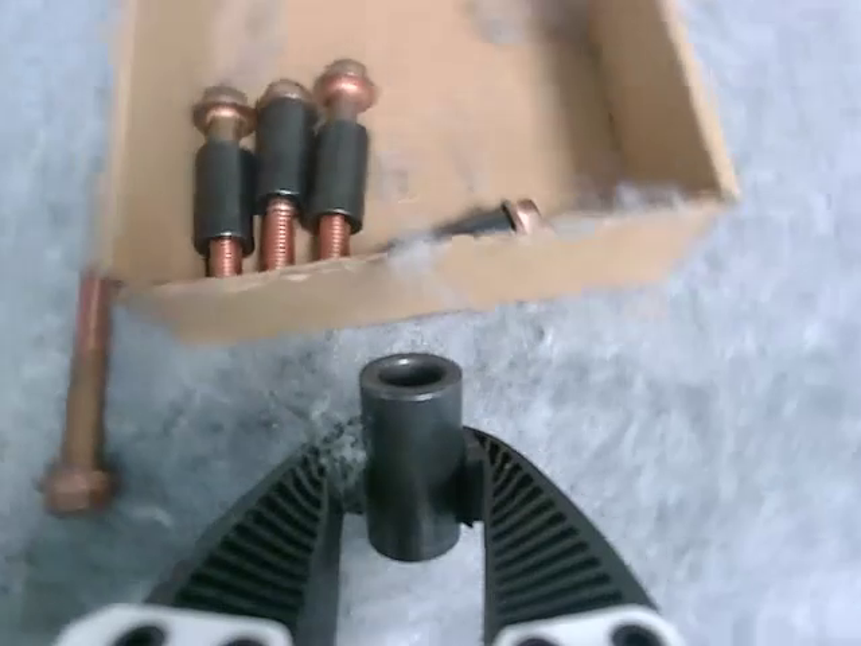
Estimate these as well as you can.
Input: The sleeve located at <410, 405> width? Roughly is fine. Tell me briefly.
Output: A grasp on the sleeve located at <410, 405> requires a jaw opening of about 2 centimetres.
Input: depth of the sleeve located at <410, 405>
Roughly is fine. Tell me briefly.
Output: In camera coordinates, the sleeve located at <410, 405> has a depth of 10 centimetres.
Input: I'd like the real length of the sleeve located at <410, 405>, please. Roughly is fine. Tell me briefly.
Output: End to end, the sleeve located at <410, 405> spans about 4 centimetres.
